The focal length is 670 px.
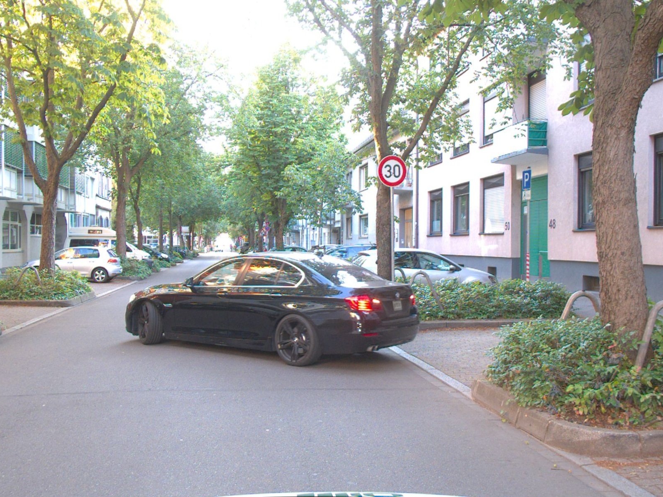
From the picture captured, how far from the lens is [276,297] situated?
893 cm

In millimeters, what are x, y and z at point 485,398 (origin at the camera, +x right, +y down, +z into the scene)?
(1563, 1455, 6849)

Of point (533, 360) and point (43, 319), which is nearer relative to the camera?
point (533, 360)

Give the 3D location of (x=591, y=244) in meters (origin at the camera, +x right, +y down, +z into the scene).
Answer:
(6.60, -0.10, 17.12)

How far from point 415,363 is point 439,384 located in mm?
1326

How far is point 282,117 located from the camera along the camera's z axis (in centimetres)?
3572

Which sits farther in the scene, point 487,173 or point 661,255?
point 487,173

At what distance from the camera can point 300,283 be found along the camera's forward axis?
29.5 feet

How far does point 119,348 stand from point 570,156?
43.2ft

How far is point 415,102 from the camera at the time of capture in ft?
50.5

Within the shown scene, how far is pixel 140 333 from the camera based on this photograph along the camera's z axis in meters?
10.6

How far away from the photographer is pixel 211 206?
255 ft

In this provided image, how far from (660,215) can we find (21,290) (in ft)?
51.3

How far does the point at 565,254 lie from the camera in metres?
18.4

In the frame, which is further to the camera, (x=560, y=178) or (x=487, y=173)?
(x=487, y=173)

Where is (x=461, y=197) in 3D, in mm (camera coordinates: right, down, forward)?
(5399, -2026, 27895)

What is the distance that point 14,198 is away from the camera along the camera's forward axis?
29.7 metres

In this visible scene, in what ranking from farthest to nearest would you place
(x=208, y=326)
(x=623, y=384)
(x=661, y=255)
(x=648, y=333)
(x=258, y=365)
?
(x=661, y=255) > (x=208, y=326) > (x=258, y=365) > (x=648, y=333) > (x=623, y=384)

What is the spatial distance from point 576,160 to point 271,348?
12.1 m

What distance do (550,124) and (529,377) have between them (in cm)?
1461

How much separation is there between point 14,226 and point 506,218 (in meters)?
26.8

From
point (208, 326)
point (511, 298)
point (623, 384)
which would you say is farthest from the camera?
point (511, 298)

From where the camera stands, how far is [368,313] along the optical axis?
8.40m
